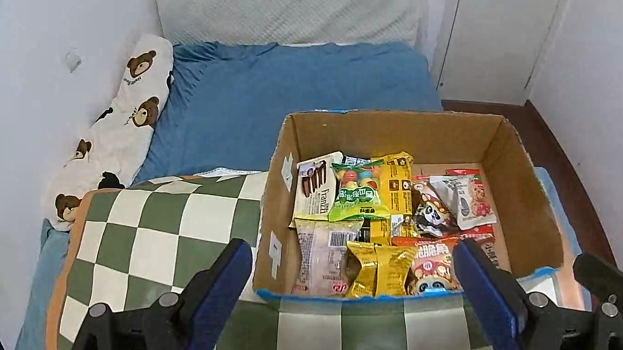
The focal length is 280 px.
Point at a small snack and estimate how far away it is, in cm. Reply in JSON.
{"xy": [358, 199], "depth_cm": 34.4}
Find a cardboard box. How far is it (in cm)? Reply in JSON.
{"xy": [453, 139], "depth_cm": 42.0}
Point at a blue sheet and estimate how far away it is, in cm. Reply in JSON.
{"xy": [230, 99], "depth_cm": 110.5}
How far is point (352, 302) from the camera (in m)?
0.23
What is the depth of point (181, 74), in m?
1.19
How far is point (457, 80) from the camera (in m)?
1.86
